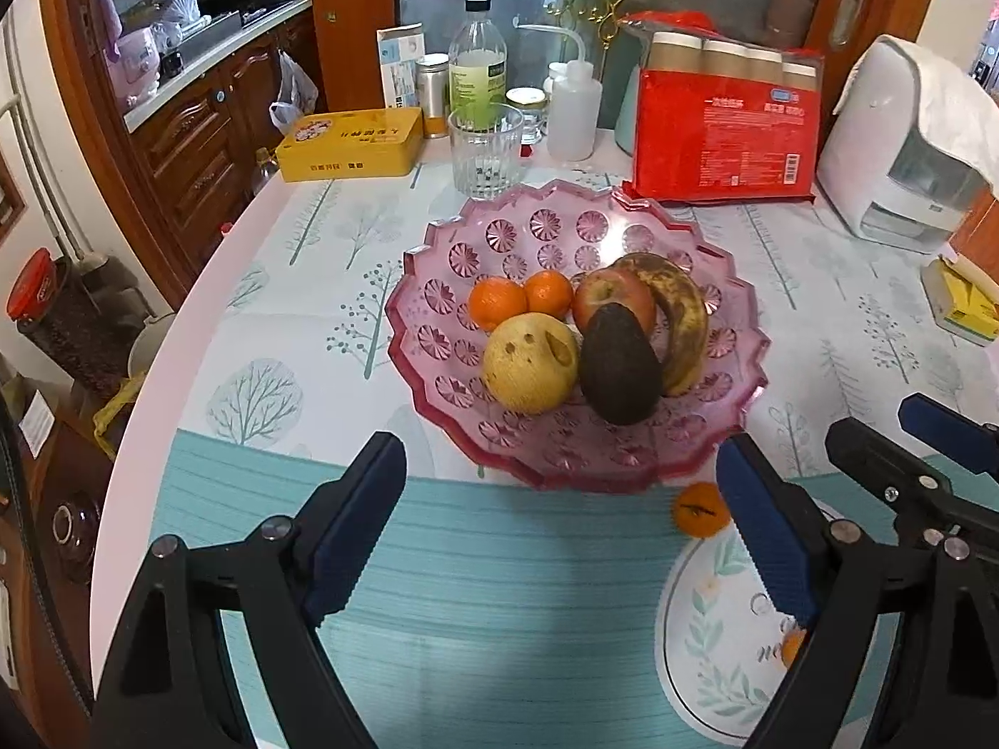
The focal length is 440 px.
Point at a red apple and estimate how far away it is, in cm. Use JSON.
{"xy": [608, 286], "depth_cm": 33.2}
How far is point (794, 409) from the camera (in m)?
0.346
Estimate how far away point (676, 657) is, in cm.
22.0
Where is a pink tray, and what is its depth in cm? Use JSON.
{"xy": [568, 228], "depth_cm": 39.7}
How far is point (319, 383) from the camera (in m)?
0.318
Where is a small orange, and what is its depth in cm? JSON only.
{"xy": [496, 299], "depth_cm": 32.0}
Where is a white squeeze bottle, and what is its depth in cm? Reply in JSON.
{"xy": [572, 122], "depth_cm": 50.3}
